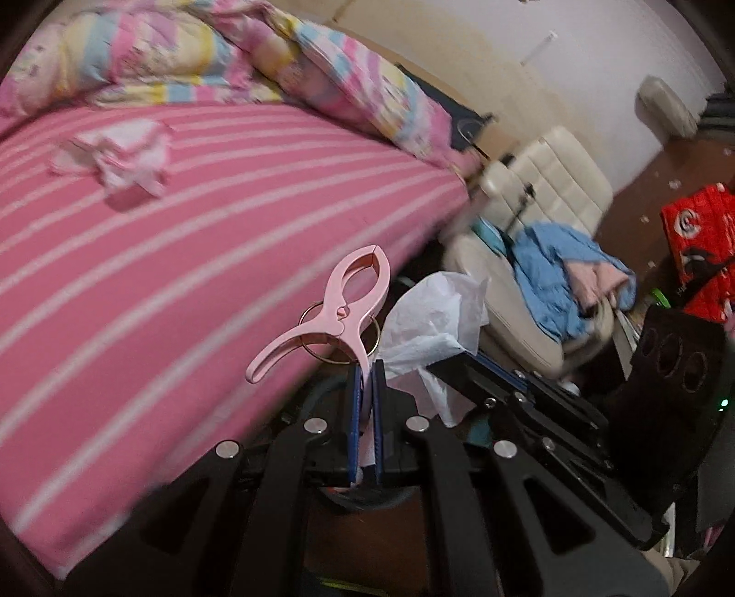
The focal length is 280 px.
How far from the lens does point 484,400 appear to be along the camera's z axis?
106 millimetres

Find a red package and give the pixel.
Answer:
(698, 239)

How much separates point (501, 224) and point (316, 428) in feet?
3.533

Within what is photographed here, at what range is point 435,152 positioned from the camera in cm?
99.0

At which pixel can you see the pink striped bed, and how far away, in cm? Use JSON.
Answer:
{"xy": [161, 239], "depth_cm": 25.0}

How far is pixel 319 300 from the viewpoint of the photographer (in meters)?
0.378

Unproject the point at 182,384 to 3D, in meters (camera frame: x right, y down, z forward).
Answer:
(-0.167, 0.078, 0.212)

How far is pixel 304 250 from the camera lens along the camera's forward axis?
1.212 feet

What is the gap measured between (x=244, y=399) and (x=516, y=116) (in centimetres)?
174.2

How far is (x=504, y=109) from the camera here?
1.179 metres

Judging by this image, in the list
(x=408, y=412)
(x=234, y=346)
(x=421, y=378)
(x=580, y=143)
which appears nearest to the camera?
(x=408, y=412)

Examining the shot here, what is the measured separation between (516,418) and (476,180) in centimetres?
151.5

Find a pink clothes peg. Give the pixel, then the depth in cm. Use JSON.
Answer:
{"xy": [342, 308], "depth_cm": 13.2}

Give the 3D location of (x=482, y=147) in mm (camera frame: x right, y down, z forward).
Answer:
(644, -836, 1298)

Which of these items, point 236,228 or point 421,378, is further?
point 236,228

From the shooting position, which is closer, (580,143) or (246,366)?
(246,366)

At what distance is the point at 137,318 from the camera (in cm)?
19.8

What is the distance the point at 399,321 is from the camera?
0.440 ft

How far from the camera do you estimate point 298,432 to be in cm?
7.4

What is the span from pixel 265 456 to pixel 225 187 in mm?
386

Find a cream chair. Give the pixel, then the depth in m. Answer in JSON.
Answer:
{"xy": [568, 181], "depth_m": 0.880}
